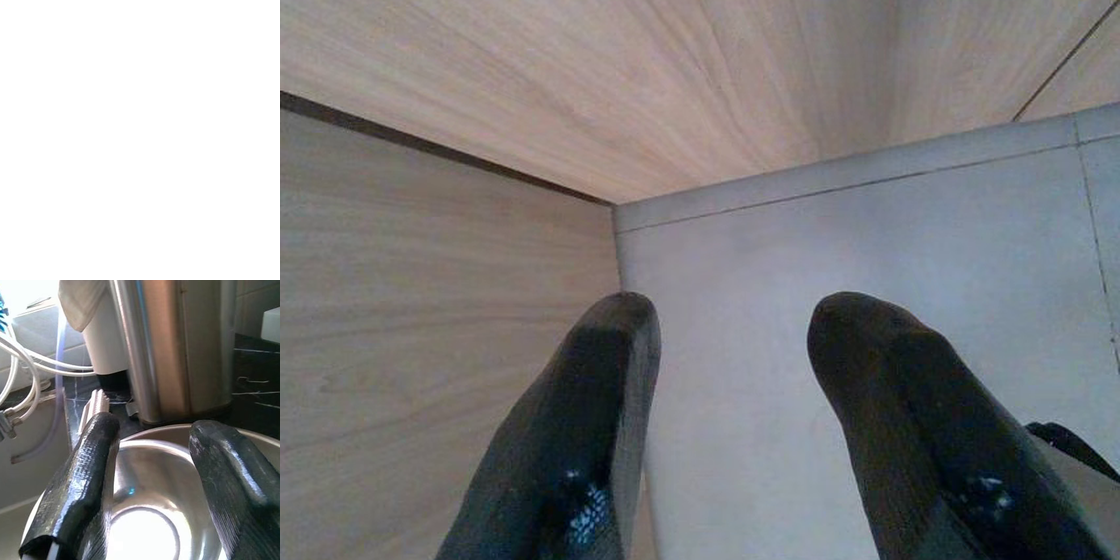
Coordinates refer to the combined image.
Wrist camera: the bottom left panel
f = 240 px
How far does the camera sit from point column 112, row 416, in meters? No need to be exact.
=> 0.10 m
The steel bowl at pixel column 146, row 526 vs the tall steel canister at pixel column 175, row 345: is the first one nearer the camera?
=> yep
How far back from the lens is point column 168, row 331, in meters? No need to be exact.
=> 0.21 m
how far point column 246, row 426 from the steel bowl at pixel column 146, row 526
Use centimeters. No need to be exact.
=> 15 cm
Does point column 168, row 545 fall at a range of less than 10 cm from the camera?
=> nope
